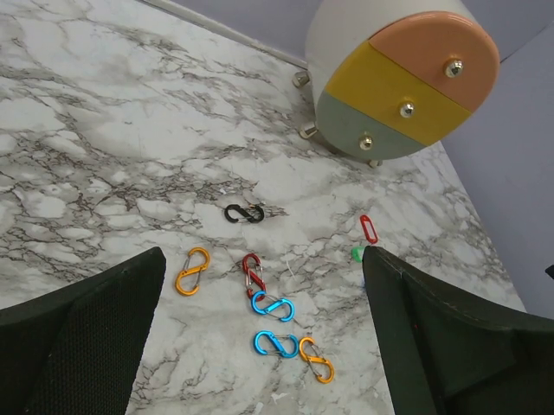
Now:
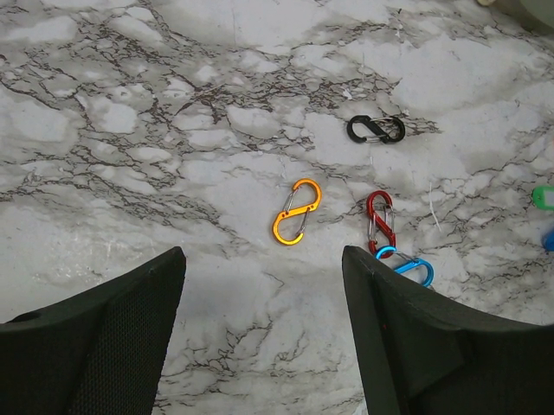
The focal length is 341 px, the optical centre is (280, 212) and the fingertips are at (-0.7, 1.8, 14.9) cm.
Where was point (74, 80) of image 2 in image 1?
[12, 179]
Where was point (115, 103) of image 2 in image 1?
[47, 196]
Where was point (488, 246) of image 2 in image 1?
[329, 289]
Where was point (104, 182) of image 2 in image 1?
[36, 255]
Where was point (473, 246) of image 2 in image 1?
[318, 289]
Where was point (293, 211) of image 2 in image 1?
[190, 271]
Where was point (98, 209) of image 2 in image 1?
[30, 276]
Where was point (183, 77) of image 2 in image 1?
[102, 178]
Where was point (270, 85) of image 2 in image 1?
[168, 184]
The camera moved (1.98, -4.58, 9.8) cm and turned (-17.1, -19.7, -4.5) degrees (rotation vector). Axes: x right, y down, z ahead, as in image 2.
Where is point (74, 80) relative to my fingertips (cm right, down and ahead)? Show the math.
In image 1: (12, 179)
Lens distortion: small
Corrected for the turn = (12, 179) rotated by (17.1, 19.7, 4.5) degrees = (161, 70)
Shift in x = 161 - 74 = 87 px
Pixels from centre = 161 - 280 = -119 px
Depth = (focal length · move right - pixels from centre · move ahead) / shift = (341 · 1.98 - (-119) · 9.8) / 87 = (675.18 - (-1166.2)) / 87 = 1841.38 / 87 = 21.2 cm
Right of the camera ≈ -13.1 cm
Down from the camera ≈ -8.3 cm
From the fingertips = (right, down, depth) - fingertips = (-13.1, -8.3, 21.2) - (-0.7, 1.8, 14.9) = (-12.4, -10.1, 6.3) cm
Between the fingers? no
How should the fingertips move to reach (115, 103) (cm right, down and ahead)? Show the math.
In image 1: (47, 196)
Lens distortion: small
Corrected for the turn = (47, 196) rotated by (17.1, 19.7, 4.5) degrees = (188, 87)
Shift in x = 188 - 115 = 73 px
Pixels from centre = 188 - 280 = -92 px
Depth = (focal length · move right - pixels from centre · move ahead) / shift = (341 · 1.98 - (-92) · 9.8) / 73 = (675.18 - (-901.6)) / 73 = 1576.78 / 73 = 21.6 cm
Right of the camera ≈ -10.6 cm
Down from the camera ≈ -7.0 cm
From the fingertips = (right, down, depth) - fingertips = (-10.6, -7.0, 21.6) - (-0.7, 1.8, 14.9) = (-9.9, -8.8, 6.7) cm
Between the fingers? no
